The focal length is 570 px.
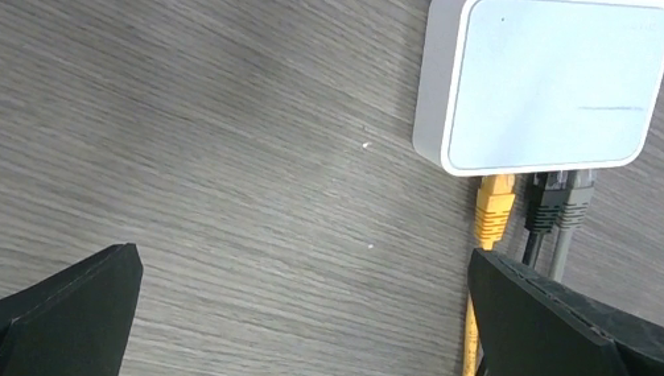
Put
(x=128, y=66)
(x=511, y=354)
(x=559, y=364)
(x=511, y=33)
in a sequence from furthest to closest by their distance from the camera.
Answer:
1. (x=511, y=33)
2. (x=128, y=66)
3. (x=511, y=354)
4. (x=559, y=364)

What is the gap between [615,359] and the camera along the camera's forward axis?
80 millimetres

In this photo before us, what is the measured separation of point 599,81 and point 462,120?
6.3 centimetres

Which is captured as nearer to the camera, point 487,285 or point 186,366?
point 487,285

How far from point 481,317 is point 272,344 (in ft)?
0.41

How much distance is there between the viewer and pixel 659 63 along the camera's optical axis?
9.31 inches

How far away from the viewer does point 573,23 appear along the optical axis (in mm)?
213

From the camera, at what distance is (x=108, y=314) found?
12.5 centimetres

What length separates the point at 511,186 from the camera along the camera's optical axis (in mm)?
241

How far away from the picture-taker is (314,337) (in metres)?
0.25

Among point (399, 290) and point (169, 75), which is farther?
point (399, 290)

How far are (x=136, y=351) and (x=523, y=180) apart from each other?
181mm

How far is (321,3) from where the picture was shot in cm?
19.8

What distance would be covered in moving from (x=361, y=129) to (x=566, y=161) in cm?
8.7

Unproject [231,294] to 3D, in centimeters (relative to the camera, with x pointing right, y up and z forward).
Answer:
(-4.0, -4.3, 22.6)

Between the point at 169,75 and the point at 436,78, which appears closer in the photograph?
the point at 169,75

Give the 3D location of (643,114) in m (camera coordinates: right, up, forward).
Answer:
(0.131, 0.031, 0.243)

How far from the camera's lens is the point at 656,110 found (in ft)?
0.91

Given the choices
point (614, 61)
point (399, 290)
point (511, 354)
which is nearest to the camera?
point (511, 354)

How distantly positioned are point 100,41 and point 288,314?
13.0 cm

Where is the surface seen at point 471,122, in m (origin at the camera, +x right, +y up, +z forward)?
(0.051, 0.024, 0.212)

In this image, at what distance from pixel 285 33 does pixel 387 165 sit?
0.07 meters

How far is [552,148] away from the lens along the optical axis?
0.758 feet
